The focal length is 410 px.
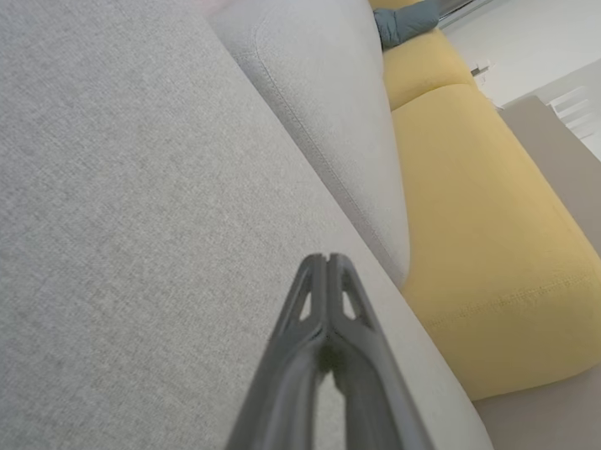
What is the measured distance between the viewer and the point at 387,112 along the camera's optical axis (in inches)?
48.91

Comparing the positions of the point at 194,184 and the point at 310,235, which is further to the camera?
the point at 310,235

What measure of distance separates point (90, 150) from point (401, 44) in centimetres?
234.9

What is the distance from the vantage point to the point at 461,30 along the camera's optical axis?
2.911 m

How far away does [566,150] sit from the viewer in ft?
4.524

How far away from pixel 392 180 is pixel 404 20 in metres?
1.763

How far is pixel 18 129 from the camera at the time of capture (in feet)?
0.560

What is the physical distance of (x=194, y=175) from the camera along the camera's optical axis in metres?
0.253

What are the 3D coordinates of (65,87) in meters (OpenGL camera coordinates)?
(-0.111, 0.065, -0.199)

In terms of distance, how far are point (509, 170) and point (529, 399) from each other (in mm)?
536

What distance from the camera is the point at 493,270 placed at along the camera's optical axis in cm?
76.9

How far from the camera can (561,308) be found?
706 millimetres

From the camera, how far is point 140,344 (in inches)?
7.03

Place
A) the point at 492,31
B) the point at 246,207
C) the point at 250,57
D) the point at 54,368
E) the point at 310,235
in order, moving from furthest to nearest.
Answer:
the point at 492,31 → the point at 250,57 → the point at 310,235 → the point at 246,207 → the point at 54,368

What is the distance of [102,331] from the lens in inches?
6.60

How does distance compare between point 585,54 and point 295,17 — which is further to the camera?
point 585,54

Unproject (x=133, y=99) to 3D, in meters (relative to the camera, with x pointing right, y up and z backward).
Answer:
(-0.094, 0.071, -0.236)

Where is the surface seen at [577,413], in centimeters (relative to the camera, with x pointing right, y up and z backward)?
(56.1, -38.4, -78.2)

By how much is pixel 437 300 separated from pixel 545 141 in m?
1.061

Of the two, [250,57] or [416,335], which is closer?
[416,335]

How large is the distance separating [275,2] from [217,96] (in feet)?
1.775

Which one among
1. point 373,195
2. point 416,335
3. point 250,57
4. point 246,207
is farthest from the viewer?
point 373,195

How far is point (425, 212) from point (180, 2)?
2.620 ft
